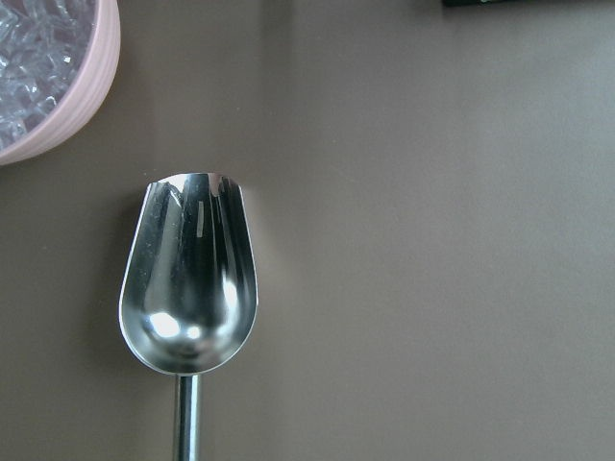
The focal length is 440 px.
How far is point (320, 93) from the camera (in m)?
0.346
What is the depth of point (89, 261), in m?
0.353
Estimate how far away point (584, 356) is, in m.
0.341
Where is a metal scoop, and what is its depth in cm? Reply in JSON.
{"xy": [188, 278], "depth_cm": 33.3}
